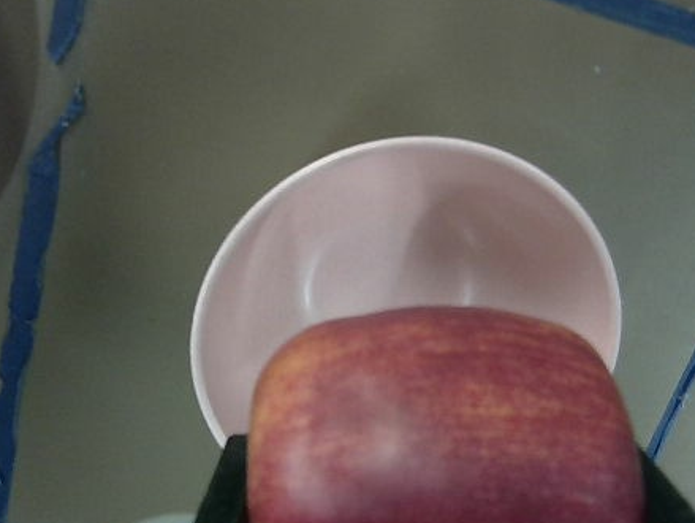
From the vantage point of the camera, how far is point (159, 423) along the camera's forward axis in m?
0.26

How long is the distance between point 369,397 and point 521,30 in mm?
153

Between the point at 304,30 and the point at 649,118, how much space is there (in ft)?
0.38

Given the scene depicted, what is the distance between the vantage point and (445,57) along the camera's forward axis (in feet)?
0.75

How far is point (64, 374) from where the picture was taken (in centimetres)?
25.2

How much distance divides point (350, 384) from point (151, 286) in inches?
5.58

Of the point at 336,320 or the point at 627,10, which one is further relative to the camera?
the point at 627,10

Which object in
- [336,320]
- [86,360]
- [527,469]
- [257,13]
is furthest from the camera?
[86,360]

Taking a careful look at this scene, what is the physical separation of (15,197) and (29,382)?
0.210 feet

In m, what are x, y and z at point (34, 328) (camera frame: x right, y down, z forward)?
(-0.103, 0.022, 0.246)

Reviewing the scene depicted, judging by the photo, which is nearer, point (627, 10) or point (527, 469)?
point (527, 469)

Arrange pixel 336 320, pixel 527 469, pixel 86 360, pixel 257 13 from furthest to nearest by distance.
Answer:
1. pixel 86 360
2. pixel 257 13
3. pixel 336 320
4. pixel 527 469

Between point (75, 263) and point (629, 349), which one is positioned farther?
point (629, 349)

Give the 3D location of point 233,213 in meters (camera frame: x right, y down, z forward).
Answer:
(-0.036, -0.015, 0.239)

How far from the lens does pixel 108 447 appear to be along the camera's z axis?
262mm

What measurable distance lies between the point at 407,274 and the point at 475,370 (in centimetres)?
13.3

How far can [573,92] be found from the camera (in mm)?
235

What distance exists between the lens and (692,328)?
0.876 feet

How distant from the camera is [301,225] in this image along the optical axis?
9.26 inches

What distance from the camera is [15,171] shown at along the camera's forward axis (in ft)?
0.75

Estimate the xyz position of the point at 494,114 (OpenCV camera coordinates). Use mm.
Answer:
(47, -46, 235)

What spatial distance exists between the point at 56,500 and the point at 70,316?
0.07 metres

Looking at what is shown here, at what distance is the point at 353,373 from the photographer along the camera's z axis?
0.394 ft
